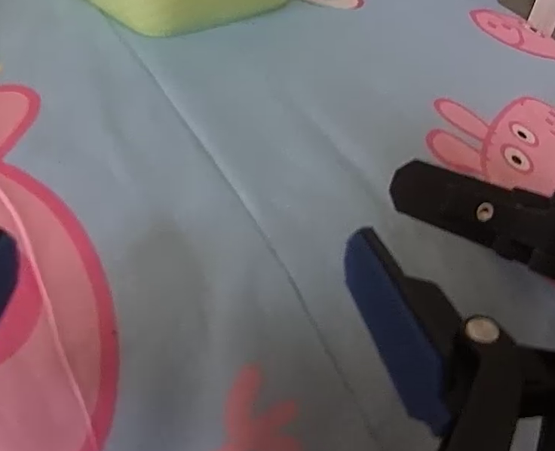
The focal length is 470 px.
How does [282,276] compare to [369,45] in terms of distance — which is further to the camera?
[369,45]

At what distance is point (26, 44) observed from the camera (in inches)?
8.83

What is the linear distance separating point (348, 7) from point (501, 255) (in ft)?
0.797

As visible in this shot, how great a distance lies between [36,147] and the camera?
0.589 feet

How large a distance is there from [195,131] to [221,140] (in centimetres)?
1.3

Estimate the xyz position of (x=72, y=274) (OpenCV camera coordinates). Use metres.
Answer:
(-0.069, 0.019, 0.149)

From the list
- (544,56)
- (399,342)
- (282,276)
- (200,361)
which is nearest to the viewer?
(399,342)

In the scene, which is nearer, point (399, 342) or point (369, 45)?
point (399, 342)

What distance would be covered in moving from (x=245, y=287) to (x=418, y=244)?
0.263ft

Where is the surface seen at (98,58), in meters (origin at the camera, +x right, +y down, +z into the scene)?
(-0.097, -0.090, 0.230)

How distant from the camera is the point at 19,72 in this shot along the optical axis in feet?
0.679

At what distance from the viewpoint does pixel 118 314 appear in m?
0.145

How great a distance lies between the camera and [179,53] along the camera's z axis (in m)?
0.251

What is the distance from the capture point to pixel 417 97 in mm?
274

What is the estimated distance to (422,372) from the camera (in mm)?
83

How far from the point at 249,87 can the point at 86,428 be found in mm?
188

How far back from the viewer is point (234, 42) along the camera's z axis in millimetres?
273

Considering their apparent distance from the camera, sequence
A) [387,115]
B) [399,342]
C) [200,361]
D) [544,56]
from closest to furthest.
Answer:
[399,342] → [200,361] → [387,115] → [544,56]

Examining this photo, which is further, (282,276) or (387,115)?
(387,115)

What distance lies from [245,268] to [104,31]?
7.11 inches

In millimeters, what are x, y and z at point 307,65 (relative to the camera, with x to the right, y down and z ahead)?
(20, -95, 271)

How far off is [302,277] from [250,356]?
0.124ft

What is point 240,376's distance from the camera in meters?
0.143
